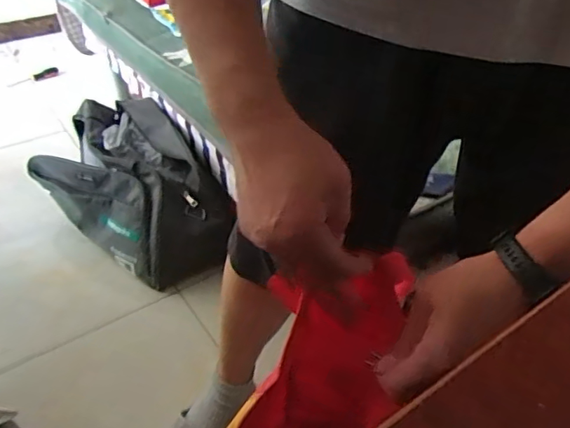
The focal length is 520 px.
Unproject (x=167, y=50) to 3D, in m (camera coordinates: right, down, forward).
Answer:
(-0.255, -0.356, 1.126)

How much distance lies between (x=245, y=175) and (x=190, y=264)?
0.87 m

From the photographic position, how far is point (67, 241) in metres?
1.41

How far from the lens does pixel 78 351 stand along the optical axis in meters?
1.08

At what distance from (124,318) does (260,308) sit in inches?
18.82

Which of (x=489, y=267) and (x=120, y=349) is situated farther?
(x=120, y=349)

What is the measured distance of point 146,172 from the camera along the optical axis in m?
1.16

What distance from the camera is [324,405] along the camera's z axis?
0.58m

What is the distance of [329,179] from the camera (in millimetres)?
364

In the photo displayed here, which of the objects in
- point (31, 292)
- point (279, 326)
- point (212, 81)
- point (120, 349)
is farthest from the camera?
point (31, 292)

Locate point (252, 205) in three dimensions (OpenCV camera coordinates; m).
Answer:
(-0.024, -0.006, 0.379)

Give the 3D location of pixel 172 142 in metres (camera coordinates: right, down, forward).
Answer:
(-0.268, -0.170, 1.240)

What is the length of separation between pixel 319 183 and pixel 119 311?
922 mm

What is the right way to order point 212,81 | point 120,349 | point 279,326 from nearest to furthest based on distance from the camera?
1. point 212,81
2. point 279,326
3. point 120,349

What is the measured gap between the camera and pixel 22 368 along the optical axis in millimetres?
1024

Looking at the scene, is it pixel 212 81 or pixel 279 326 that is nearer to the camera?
pixel 212 81

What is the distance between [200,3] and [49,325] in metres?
0.94

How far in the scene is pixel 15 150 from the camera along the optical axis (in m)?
1.87

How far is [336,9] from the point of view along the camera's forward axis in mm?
458

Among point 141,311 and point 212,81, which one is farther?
point 141,311

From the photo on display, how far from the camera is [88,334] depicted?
3.654ft

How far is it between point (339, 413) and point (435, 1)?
1.416 feet
